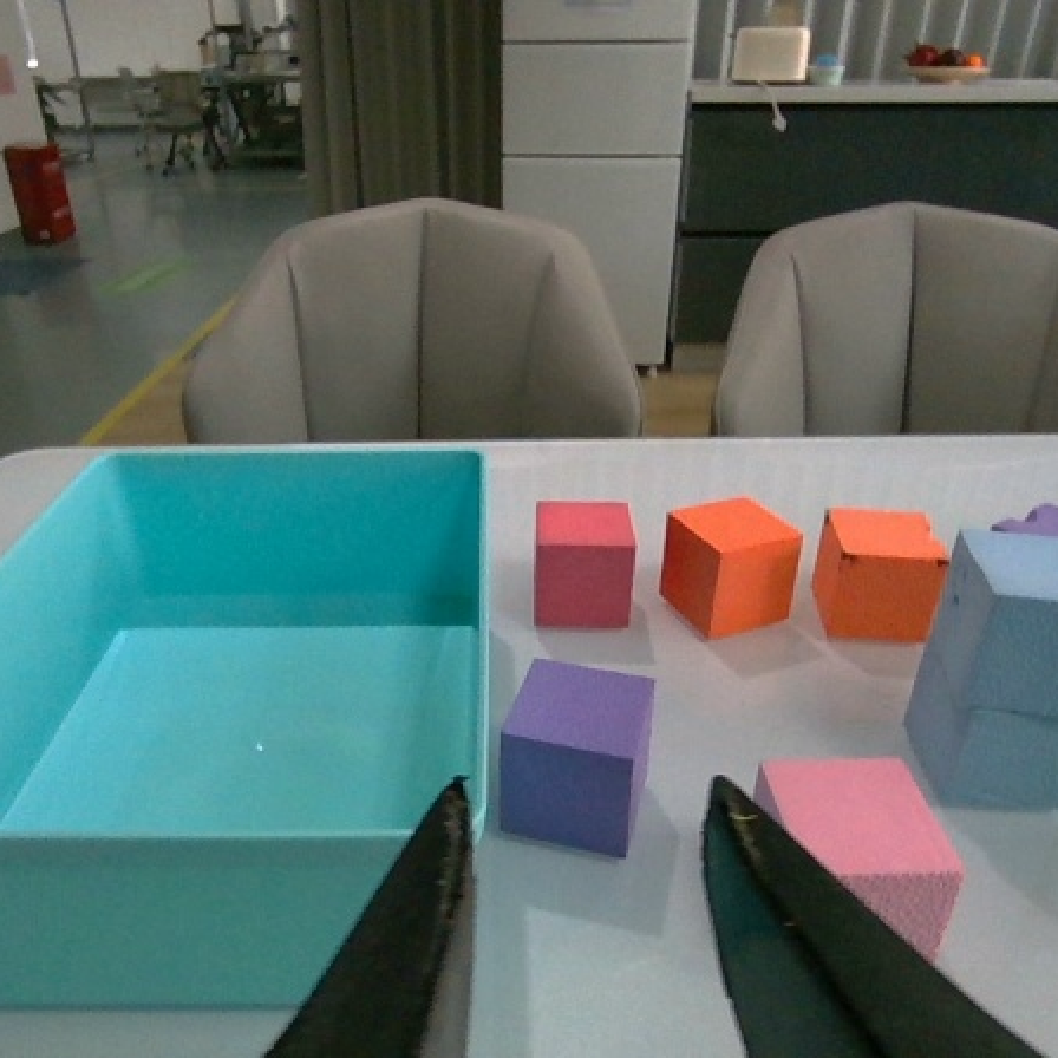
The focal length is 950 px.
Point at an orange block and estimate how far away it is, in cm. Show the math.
Position in the image: (730, 553)
Edge pixels: (723, 633), (737, 499)
Span in the image = √((737 − 723)² + (633 − 499)²) = 135 px
Real span ≈ 8.4 cm
Depth = focal length × real span / span in the image = 950 × 8.4 / 135 = 59.1 cm
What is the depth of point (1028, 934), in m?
0.384
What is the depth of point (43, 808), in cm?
45.1
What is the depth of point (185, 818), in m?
0.446
